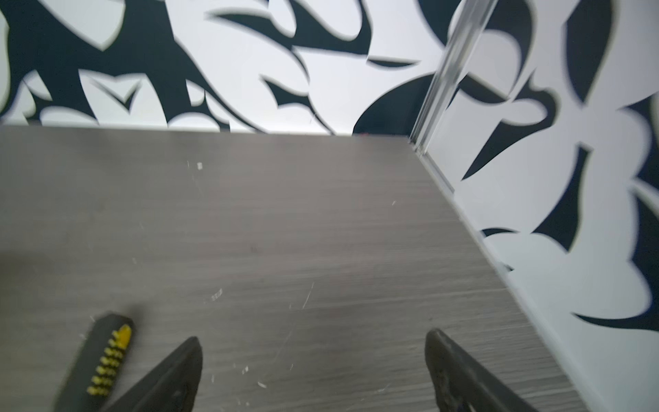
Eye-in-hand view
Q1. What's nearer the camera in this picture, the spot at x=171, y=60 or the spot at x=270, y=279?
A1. The spot at x=270, y=279.

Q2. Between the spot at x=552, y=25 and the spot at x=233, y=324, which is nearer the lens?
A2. The spot at x=233, y=324.

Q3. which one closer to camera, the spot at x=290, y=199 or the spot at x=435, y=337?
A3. The spot at x=435, y=337.

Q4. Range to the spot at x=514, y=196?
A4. Around 33.0cm.

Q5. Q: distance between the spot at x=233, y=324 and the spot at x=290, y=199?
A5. Around 16.8cm.

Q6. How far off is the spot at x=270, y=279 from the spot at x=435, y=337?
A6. Around 19.1cm.

